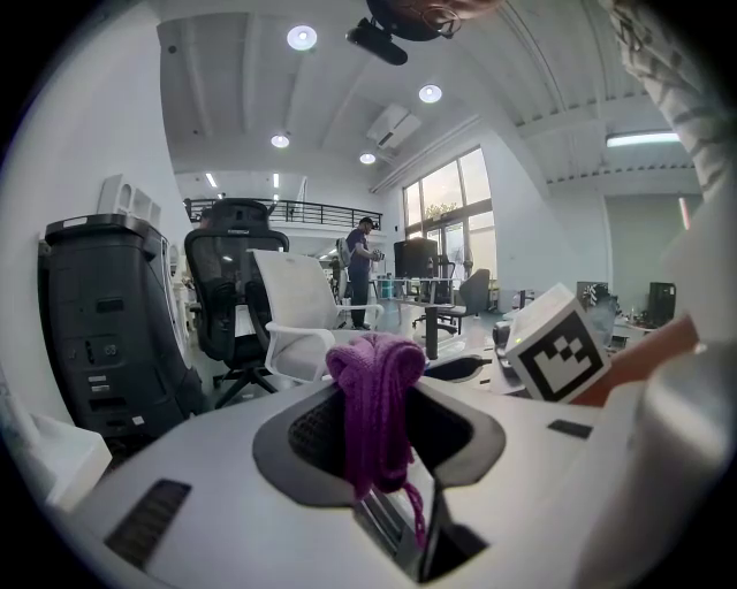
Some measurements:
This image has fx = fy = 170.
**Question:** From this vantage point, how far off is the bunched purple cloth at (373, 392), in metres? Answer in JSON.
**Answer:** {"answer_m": 0.08}

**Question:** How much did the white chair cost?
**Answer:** Can't tell from the photo.

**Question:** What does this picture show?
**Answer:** A fisheye view from a gripper holding a bunched purple cloth in a bright office or workshop with chairs, desks and a person standing in the background.

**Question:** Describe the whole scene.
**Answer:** A pale gripper with dark jaws holds a bunched piece of purple fabric in the foreground, with a white cube bearing a black and white marker to its right. Behind it are a white chair, a black mesh chair and a large black case on the left. Further back, a person in dark clothes and a cap stands near desks and tall windows, under a high ceiling with round lights.

